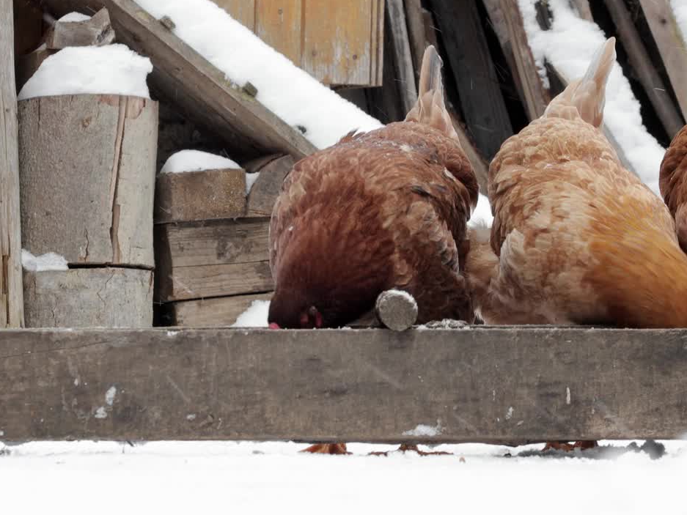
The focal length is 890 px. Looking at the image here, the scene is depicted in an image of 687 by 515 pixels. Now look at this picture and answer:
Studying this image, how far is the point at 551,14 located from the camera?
4.42 metres

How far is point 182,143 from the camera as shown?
3.61m

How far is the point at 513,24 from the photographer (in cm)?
440

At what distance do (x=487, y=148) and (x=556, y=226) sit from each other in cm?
284

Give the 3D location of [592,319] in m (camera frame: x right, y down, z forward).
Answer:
(0.57, 0.14, 2.06)

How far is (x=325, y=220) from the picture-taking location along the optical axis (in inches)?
86.7

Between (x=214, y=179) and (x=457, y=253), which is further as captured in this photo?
(x=214, y=179)

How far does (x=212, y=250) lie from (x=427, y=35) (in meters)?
2.20

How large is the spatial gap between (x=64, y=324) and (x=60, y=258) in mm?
224

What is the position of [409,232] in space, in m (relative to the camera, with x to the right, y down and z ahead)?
(0.16, -0.06, 2.22)

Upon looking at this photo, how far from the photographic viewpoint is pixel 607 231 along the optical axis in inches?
81.9

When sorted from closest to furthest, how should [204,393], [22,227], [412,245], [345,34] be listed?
[204,393], [412,245], [22,227], [345,34]

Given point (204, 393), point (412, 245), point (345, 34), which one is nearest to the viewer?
point (204, 393)

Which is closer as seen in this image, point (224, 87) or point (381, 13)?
point (224, 87)

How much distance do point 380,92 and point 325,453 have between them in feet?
11.3

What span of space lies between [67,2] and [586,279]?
2257 mm

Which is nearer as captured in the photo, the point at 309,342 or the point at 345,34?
the point at 309,342

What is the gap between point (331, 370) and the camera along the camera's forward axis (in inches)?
56.3

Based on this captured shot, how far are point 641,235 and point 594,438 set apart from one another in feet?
2.34

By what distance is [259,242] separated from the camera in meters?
3.45

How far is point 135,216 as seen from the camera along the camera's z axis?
3091 millimetres

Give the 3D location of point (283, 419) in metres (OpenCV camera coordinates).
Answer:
(-0.10, 0.26, 1.42)

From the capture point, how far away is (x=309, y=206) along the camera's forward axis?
2280mm
